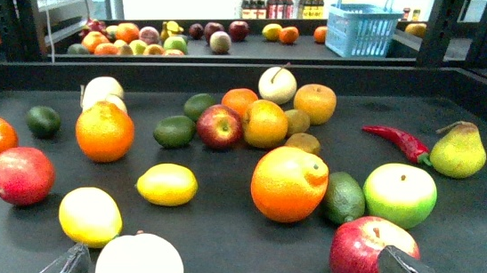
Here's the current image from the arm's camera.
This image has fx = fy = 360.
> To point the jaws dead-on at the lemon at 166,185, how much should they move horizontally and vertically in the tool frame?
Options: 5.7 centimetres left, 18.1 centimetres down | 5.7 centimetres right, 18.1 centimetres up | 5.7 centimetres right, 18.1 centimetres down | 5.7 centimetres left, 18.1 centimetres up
5.7 centimetres left, 18.1 centimetres down
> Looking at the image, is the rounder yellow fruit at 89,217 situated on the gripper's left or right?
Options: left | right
left
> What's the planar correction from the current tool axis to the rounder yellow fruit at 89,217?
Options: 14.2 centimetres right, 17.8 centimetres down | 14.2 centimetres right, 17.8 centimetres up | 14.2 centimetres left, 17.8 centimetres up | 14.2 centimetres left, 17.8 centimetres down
14.2 centimetres left, 17.8 centimetres down
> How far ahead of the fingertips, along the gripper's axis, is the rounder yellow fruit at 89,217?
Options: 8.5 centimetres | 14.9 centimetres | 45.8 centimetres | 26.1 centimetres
26.1 centimetres
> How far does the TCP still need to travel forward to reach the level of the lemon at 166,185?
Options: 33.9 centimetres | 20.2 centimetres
33.9 centimetres
